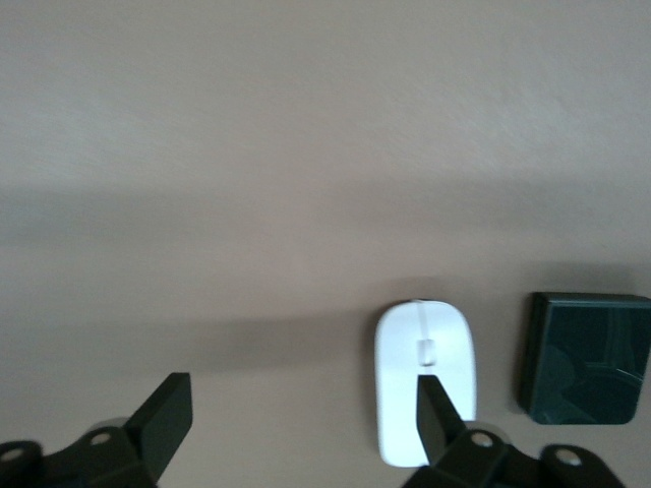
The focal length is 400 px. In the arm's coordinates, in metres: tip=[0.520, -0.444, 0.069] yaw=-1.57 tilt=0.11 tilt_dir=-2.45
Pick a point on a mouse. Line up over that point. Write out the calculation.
Mouse: pixel (400, 381)
Spot straight below the gripper: (302, 329)
Error right in the picture ≈ 0.054 m
Error up in the picture ≈ -0.025 m
Picture right, in the arm's axes = (cos(yaw), sin(yaw)) = (cos(-1.57), sin(-1.57)) = (0.001, -1.000)
Picture up, in the arm's axes = (-sin(yaw), cos(yaw)) = (1.000, 0.001)
Move = error right × picture right + error up × picture up = 0.054 × (0.001, -1.000) + (-0.025) × (1.000, 0.001) = (-0.025, -0.054) m
New position = tip + move = (0.520, -0.444) + (-0.025, -0.054) = (0.495, -0.498) m
Distance to move = √((-0.025)² + (-0.054)²) = 0.060 m
Lined up to begin with (within 0.02 m)? 0.060 ≥ 0.02, so no
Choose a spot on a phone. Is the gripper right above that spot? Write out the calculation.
Phone: pixel (585, 358)
Spot straight below the gripper: (302, 329)
Error right in the picture ≈ 0.171 m
Error up in the picture ≈ -0.021 m
Picture right, in the arm's axes = (cos(yaw), sin(yaw)) = (cos(-1.57), sin(-1.57)) = (0.001, -1.000)
Picture up, in the arm's axes = (-sin(yaw), cos(yaw)) = (1.000, 0.001)
Move = error right × picture right + error up × picture up = 0.171 × (0.001, -1.000) + (-0.021) × (1.000, 0.001) = (-0.021, -0.171) m
New position = tip + move = (0.520, -0.444) + (-0.021, -0.171) = (0.499, -0.615) m
Distance to move = √((-0.021)² + (-0.171)²) = 0.172 m
Lined up (within 0.02 m)? 0.172 ≥ 0.02, so no
